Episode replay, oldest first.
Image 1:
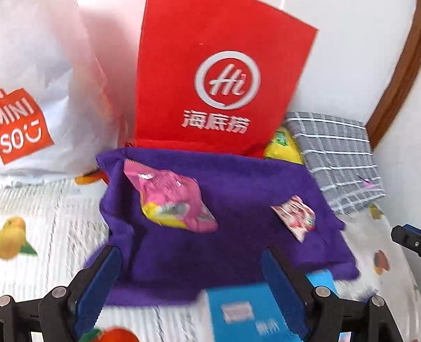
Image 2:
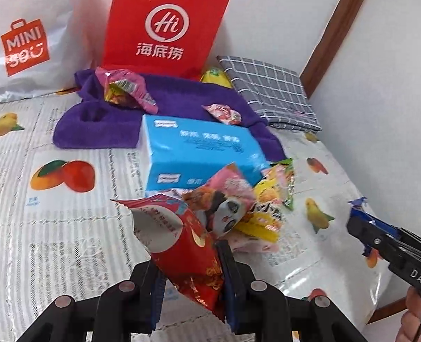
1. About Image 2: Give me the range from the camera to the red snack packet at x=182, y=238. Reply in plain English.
The distance from the camera to the red snack packet at x=182, y=238 is 0.075 metres.
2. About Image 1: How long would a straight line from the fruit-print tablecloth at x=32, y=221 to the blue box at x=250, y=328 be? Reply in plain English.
The Euclidean distance from the fruit-print tablecloth at x=32, y=221 to the blue box at x=250, y=328 measures 0.279 metres.
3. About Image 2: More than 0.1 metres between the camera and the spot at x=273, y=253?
yep
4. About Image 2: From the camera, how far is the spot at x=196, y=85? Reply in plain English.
The depth of the spot at x=196, y=85 is 0.455 metres.
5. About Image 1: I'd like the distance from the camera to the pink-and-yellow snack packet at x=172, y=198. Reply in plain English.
The estimated depth of the pink-and-yellow snack packet at x=172, y=198 from the camera is 0.210 metres.
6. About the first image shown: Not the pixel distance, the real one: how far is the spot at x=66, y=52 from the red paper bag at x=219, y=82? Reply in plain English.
Straight-line distance, the spot at x=66, y=52 to the red paper bag at x=219, y=82: 0.181 metres.
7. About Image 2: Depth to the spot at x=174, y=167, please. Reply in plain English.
The distance from the camera to the spot at x=174, y=167 is 0.213 metres.
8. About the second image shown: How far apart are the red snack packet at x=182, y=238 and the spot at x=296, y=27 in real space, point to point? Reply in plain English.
The segment joining the red snack packet at x=182, y=238 and the spot at x=296, y=27 has a length of 0.755 metres.
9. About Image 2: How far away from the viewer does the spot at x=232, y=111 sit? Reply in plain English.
The spot at x=232, y=111 appears at a camera distance of 0.422 metres.
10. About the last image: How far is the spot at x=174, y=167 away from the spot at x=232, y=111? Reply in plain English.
The segment joining the spot at x=174, y=167 and the spot at x=232, y=111 has a length of 0.253 metres.
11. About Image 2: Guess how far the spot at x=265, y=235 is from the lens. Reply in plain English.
The spot at x=265, y=235 is at a depth of 0.200 metres.
